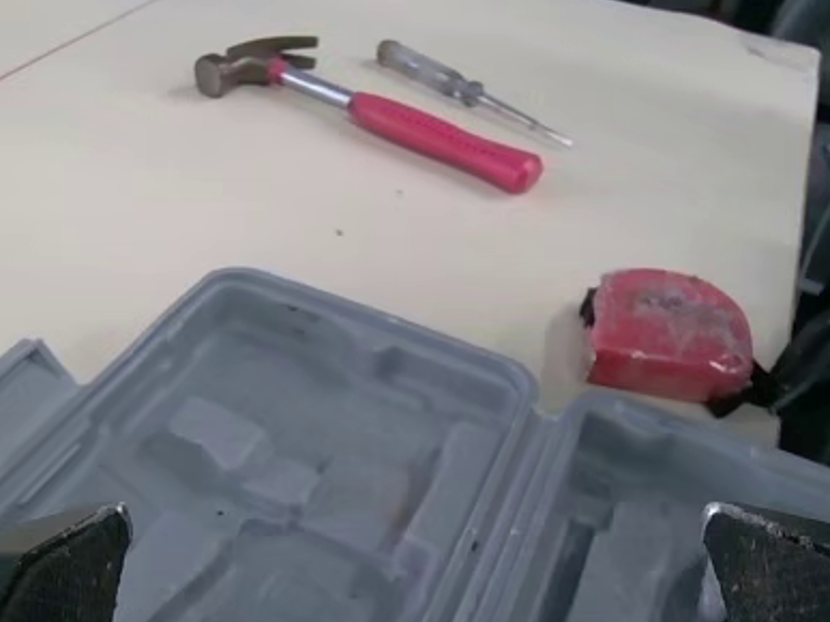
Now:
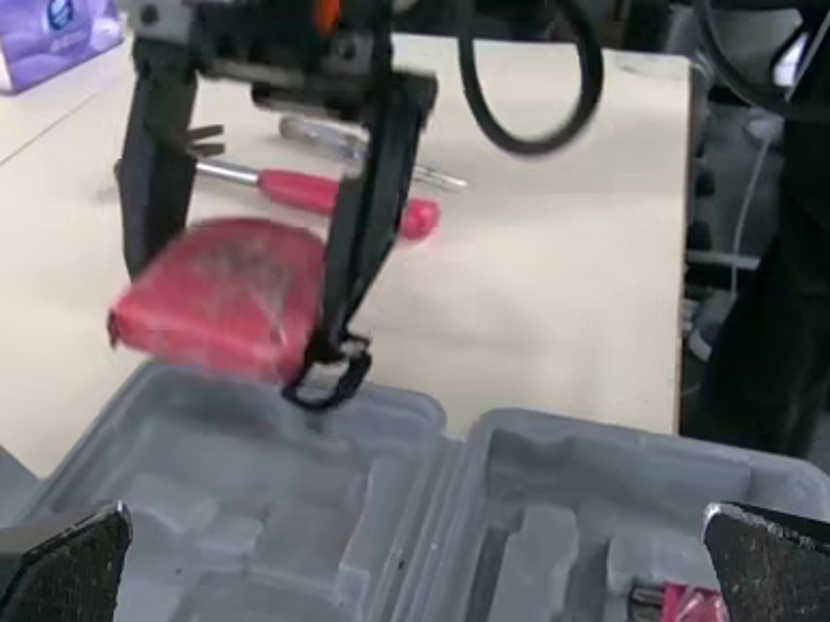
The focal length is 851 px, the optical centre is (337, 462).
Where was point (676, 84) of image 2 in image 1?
[804, 76]
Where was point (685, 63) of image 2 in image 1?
[813, 53]
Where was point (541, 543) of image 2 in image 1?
[631, 549]
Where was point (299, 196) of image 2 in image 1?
[391, 126]
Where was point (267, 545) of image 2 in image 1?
[321, 500]
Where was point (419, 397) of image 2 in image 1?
[509, 364]
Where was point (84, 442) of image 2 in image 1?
[133, 352]
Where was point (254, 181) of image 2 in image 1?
[344, 102]
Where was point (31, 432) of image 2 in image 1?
[79, 324]
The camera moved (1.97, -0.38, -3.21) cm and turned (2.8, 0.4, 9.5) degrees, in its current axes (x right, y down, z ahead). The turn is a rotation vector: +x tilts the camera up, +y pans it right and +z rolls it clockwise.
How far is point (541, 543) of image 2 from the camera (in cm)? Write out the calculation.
Same point in image 1: (631, 549)
Lens distortion: small
Corrected for the turn = (631, 549) rotated by (-2.8, -0.4, -9.5) degrees = (640, 541)
Disparity in x = 640 − 541 = 99 px
Pixels from centre = 640 − 337 = 303 px
Depth = (focal length × move right − pixels from centre × move ahead) ÷ disparity = (851 × 1.97 − 303 × (-3.21)) ÷ 99 = (1676.47 − (-972.63)) ÷ 99 = 2649.1 ÷ 99 = 26.8 cm
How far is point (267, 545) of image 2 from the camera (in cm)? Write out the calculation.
Same point in image 1: (321, 500)
Lens distortion: small
Corrected for the turn = (321, 500) rotated by (-2.8, -0.4, -9.5) degrees = (325, 544)
Disparity in x = 325 − 267 = 58 px
Pixels from centre = 325 − 337 = -12 px
Depth = (focal length × move right − pixels from centre × move ahead) ÷ disparity = (851 × 1.97 − (-12) × (-3.21)) ÷ 58 = (1676.47 − 38.52) ÷ 58 = 1637.95 ÷ 58 = 28.2 cm
